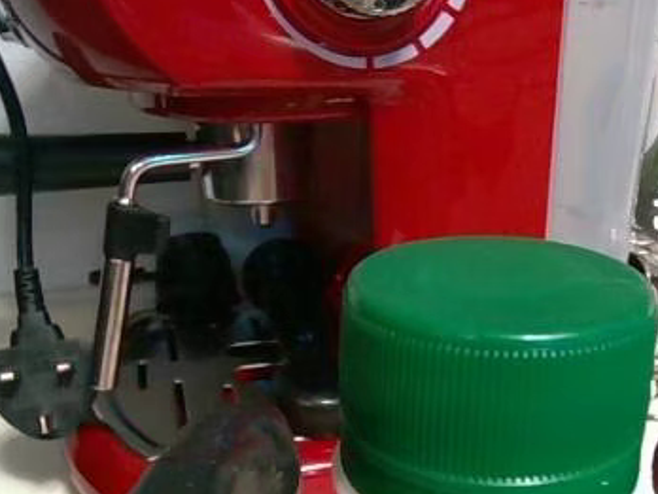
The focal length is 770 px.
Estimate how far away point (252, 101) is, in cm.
25.8
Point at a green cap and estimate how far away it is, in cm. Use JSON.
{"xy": [492, 394], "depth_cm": 6.4}
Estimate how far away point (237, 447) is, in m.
0.08
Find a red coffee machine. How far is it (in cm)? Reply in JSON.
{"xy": [320, 67], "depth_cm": 24.5}
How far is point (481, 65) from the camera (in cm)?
26.4
